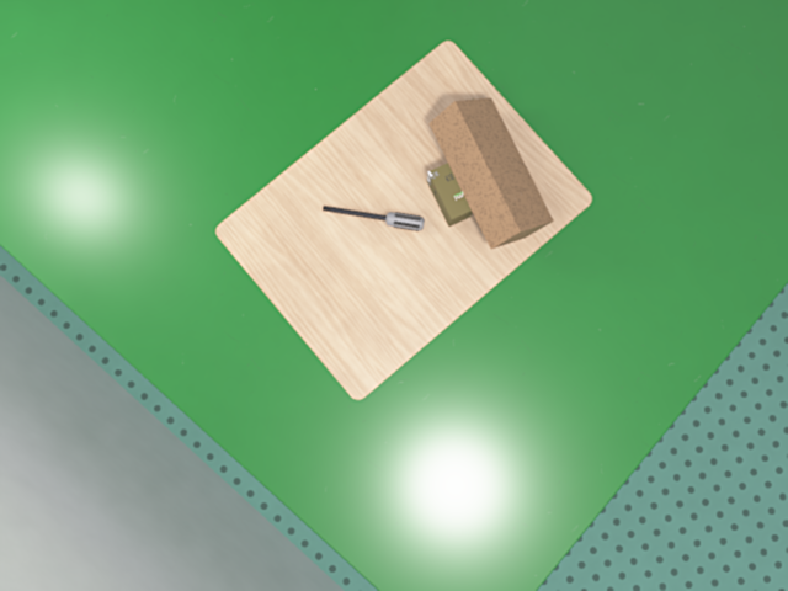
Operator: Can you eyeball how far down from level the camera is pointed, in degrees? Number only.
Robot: 83
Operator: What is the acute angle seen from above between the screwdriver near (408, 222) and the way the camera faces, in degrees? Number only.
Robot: 81
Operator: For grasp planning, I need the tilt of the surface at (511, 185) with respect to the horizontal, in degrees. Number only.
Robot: 40
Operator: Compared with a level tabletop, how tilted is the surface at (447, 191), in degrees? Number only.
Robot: 1
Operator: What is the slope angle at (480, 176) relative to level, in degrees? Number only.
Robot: 50
